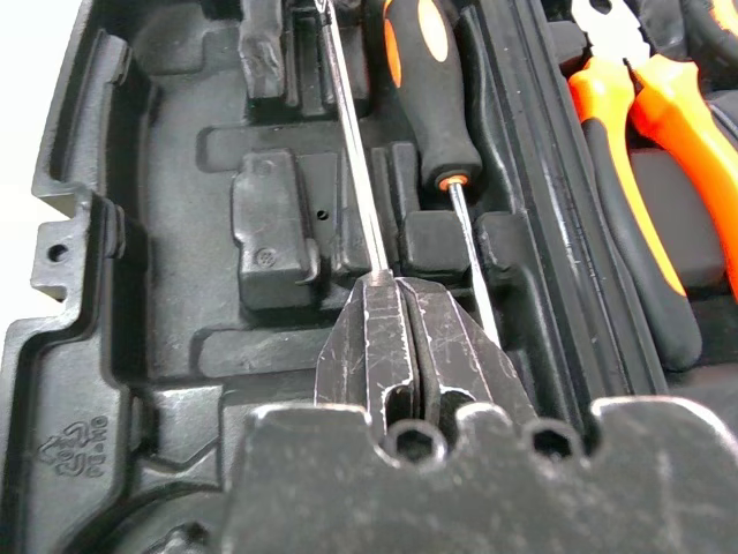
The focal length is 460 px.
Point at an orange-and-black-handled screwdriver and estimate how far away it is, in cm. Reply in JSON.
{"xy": [419, 35], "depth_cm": 15.4}
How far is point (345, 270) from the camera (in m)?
0.126
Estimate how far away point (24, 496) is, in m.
0.100
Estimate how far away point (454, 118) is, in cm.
14.5
